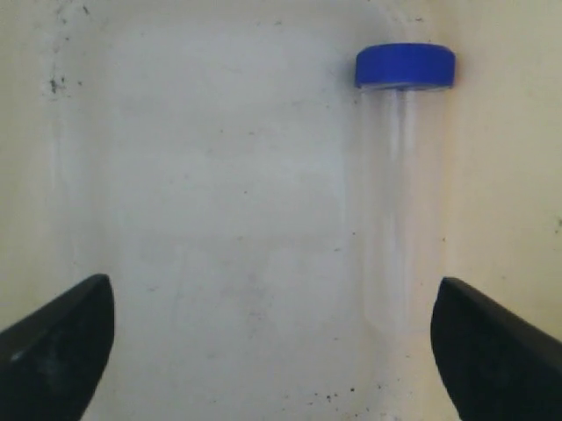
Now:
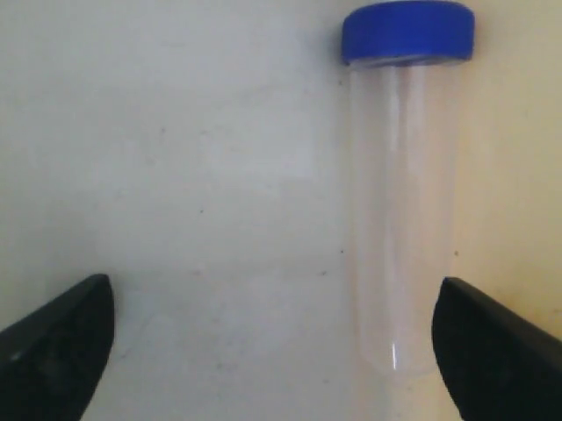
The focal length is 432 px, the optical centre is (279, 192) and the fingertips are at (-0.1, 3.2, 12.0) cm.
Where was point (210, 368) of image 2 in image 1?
[245, 316]
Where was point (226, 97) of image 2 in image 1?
[268, 109]
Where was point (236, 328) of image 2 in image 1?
[267, 285]
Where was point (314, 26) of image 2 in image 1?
[335, 57]
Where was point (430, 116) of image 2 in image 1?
[424, 130]
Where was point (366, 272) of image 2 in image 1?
[373, 250]
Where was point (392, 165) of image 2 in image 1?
[395, 168]
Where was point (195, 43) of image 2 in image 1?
[246, 70]
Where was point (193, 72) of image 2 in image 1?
[244, 90]
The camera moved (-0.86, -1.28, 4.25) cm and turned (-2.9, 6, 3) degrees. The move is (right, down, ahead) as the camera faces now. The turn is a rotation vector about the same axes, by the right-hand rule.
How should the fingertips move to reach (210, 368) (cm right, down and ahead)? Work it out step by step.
Same point in image 1: (245, 316)
Lens distortion: small
With the camera's turn undone = (245, 316) rotated by (2.9, -6, -3) degrees = (206, 297)
Parallax in y = 297 − 368 = -71 px
Pixels from centre = 297 − 192 = 105 px
Depth = (focal length × move down − pixels from centre × move ahead) / parallax = (432 × (-1.28) − 105 × 4.25) / (-71) = (-552.96 − 446.25) / (-71) = -999.21 / (-71) = 14.1 cm
Right of the camera = (x − centre x) × depth / focal length = (210 − 279) × 14.1 / 432 = -2.3 cm
Down from the camera = (y − centre y) × depth / focal length = (368 − 192) × 14.1 / 432 = 5.7 cm
From the fingertips = (right, down, depth) − fingertips = (-2.3, 5.7, 14.1) − (-0.1, 3.2, 12.0) = (-2.2, 2.5, 2.1) cm
If I closed now, would that point be between the fingertips? no
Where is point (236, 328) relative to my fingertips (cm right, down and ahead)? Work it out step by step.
Same point in image 1: (267, 285)
Lens distortion: small
With the camera's turn undone = (267, 285) rotated by (2.9, -6, -3) degrees = (226, 265)
Parallax in y = 265 − 328 = -63 px
Pixels from centre = 265 − 192 = 73 px
Depth = (focal length × move down − pixels from centre × move ahead) / parallax = (432 × (-1.28) − 73 × 4.25) / (-63) = (-552.96 − 310.25) / (-63) = -863.21 / (-63) = 13.7 cm
Right of the camera = (x − centre x) × depth / focal length = (236 − 279) × 13.7 / 432 = -1.4 cm
Down from the camera = (y − centre y) × depth / focal length = (328 − 192) × 13.7 / 432 = 4.3 cm
From the fingertips = (right, down, depth) − fingertips = (-1.4, 4.3, 13.7) − (-0.1, 3.2, 12.0) = (-1.3, 1.1, 1.7) cm
If I closed now, would that point be between the fingertips? maybe
